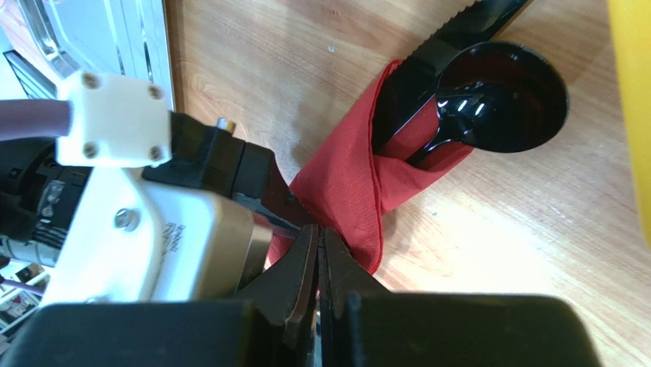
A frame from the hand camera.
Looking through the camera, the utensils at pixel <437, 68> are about 5 in away.
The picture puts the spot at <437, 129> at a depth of 6 in.
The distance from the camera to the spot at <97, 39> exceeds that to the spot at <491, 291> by 6 in.
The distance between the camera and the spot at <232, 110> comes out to 10 in.
